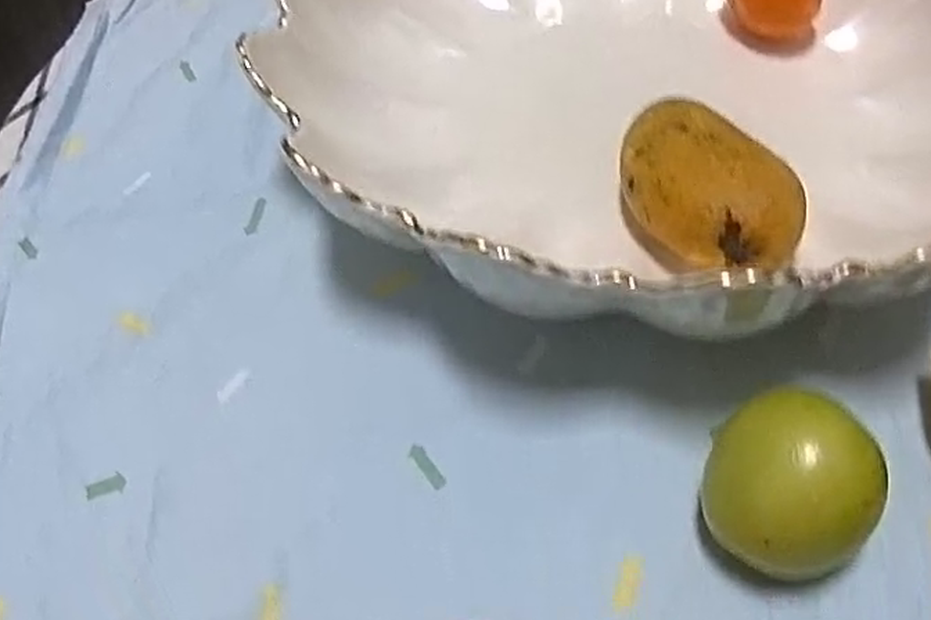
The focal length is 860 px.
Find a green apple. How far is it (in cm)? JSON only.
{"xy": [794, 485], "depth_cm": 19.4}
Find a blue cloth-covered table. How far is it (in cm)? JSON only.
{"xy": [182, 447], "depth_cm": 25.4}
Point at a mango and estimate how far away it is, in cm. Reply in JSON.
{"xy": [711, 184], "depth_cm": 24.0}
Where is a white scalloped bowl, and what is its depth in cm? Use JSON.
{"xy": [514, 60], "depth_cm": 32.9}
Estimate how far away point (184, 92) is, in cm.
34.2
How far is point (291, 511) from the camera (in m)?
0.243
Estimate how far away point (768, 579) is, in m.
0.223
